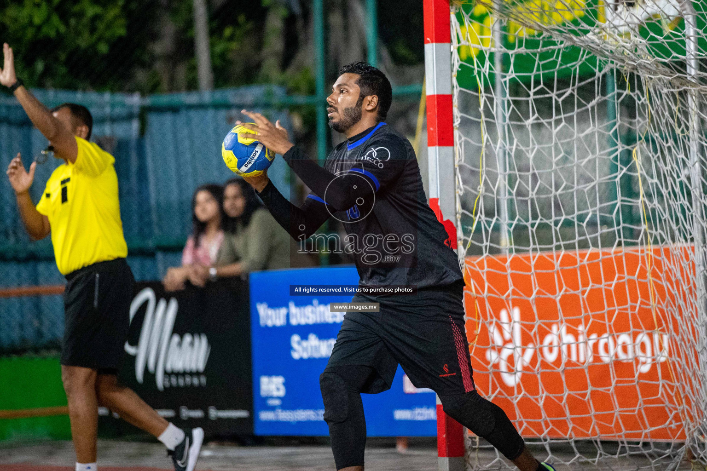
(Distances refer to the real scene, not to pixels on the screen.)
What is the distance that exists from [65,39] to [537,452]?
12294mm

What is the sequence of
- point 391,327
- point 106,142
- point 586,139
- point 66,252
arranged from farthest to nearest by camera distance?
point 106,142, point 586,139, point 66,252, point 391,327

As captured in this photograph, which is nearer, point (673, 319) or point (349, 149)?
point (349, 149)

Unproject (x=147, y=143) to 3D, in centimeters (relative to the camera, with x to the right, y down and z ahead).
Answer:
(-243, -109, 2003)

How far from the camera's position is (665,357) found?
36.0 ft

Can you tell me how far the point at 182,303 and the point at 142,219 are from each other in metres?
4.59

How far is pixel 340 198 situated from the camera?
757 cm

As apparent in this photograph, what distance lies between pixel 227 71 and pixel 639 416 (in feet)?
57.9

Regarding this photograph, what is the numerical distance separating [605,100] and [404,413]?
9.39ft

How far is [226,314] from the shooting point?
14.7 m

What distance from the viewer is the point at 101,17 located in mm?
23250

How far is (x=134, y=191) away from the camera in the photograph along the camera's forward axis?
1980 centimetres

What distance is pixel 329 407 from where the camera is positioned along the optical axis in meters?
7.76

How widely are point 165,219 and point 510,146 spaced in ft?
28.3

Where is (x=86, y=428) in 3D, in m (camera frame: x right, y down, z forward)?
(-1.59, 1.16, 10.12)

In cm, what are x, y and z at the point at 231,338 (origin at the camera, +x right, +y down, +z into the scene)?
(-105, 89, 1466)

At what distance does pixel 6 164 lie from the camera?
720 inches

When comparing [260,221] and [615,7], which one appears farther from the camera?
[260,221]

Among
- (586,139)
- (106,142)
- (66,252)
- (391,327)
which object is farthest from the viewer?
(106,142)

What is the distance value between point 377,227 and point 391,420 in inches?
207

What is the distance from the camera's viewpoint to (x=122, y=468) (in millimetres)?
12820

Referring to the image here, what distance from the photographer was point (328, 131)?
2112 centimetres

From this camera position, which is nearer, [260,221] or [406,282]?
[406,282]
